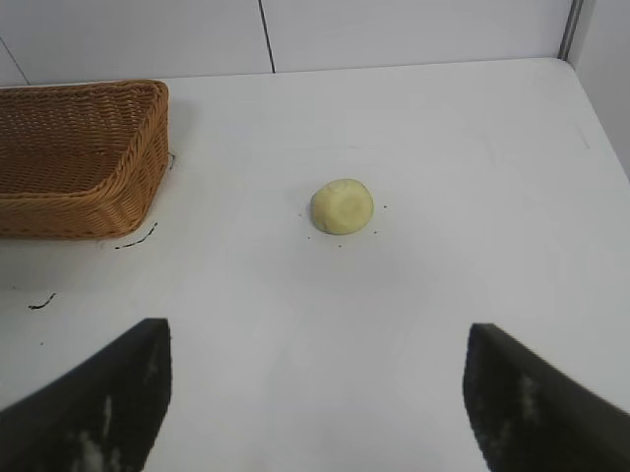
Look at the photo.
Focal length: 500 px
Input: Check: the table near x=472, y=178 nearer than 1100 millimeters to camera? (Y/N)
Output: Y
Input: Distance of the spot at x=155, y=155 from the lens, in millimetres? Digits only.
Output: 525
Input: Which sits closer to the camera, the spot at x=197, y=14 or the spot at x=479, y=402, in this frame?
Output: spot at x=479, y=402
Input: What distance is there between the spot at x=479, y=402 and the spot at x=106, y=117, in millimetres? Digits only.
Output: 549
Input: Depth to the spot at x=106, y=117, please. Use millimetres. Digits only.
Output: 564
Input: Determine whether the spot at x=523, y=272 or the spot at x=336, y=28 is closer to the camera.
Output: spot at x=523, y=272
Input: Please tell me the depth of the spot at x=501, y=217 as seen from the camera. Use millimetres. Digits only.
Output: 486
